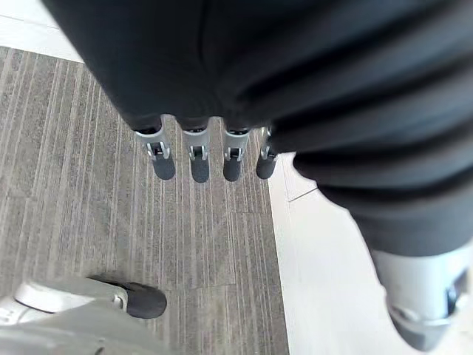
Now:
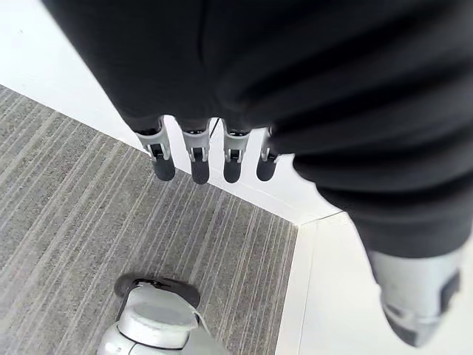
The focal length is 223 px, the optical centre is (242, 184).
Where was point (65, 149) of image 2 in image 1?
[36, 78]
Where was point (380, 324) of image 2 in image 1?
hidden
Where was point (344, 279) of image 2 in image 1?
hidden
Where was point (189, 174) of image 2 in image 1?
hidden
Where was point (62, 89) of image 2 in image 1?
[18, 12]
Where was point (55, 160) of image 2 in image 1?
[32, 88]
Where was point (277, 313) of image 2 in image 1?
hidden
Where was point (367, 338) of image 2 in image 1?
hidden
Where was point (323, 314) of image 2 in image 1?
hidden
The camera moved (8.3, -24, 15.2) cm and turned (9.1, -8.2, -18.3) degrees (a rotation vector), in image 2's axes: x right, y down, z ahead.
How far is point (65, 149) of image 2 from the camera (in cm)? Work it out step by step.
In image 1: (36, 78)
Lens distortion: small
Corrected for the turn = (36, 78) rotated by (-9.1, 8.2, 18.3) degrees = (130, 82)
Parallax in y = 82 - 149 = -67 px
Pixels from centre = 82 - 184 = -102 px
Depth = (focal length · move down - pixels from centre · move ahead) / parallax = (223 · (-24) - (-102) · 15.2) / (-67) = (-5352 - (-1550.4)) / (-67) = -3801.6 / (-67) = 56.7 cm
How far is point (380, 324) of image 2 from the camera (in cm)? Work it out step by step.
In image 1: hidden, so can't triangulate
Estimated depth ≈ 37.7 cm
